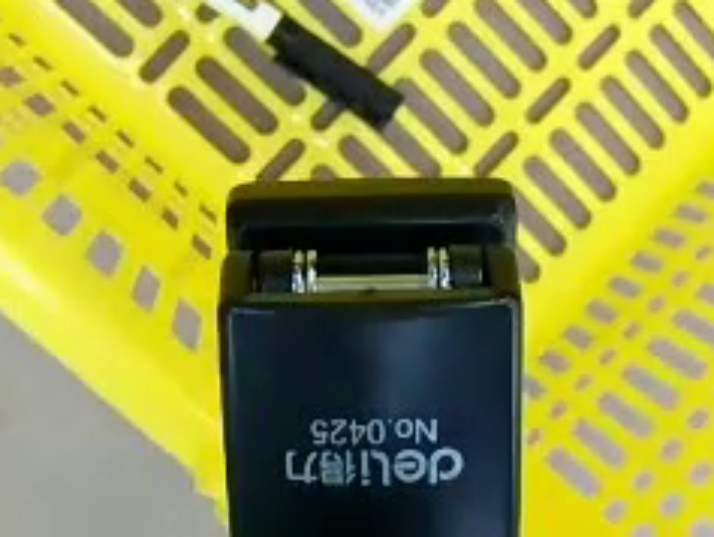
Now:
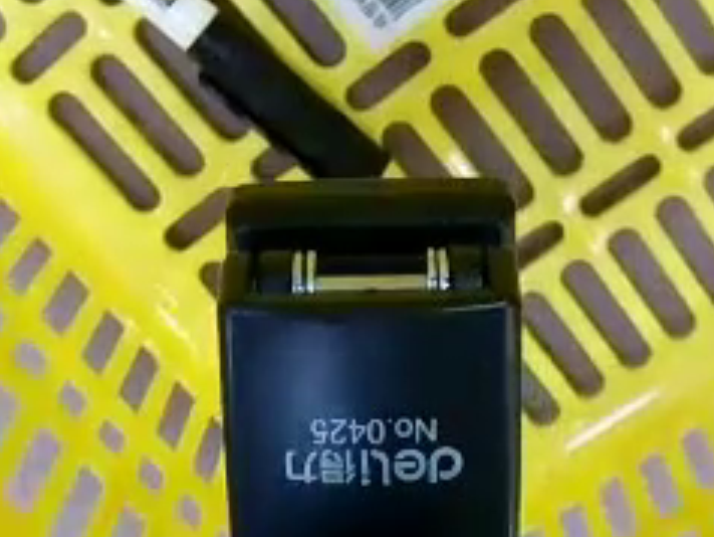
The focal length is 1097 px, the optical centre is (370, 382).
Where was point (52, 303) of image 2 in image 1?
[202, 210]
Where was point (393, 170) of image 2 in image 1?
[402, 111]
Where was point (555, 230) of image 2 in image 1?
[513, 137]
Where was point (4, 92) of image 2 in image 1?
[135, 91]
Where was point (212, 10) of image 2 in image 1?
[278, 13]
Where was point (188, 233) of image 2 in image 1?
[272, 175]
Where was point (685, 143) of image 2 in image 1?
[583, 65]
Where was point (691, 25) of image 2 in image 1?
out of view
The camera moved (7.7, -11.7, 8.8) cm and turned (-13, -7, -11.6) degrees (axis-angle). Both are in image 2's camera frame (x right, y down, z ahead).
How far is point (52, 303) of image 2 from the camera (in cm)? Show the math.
Match in image 1: (202, 210)
Lens distortion: too large to triangulate
Depth by eye ≈ 23.4 cm
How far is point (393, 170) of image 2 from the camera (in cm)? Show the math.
Match in image 1: (402, 111)
Lens distortion: small
With the camera's turn undone = (402, 111) rotated by (13, 7, 11.6) degrees = (633, -151)
Parallax in y = -151 - 170 = -321 px
Pixels from centre = -151 - 382 = -533 px
Depth = (focal length · move down - pixels from centre · move ahead) / parallax = (1097 · (-11.7) - (-533) · 8.8) / (-321) = (-12834.9 - (-4690.4)) / (-321) = -8144.5 / (-321) = 25.4 cm
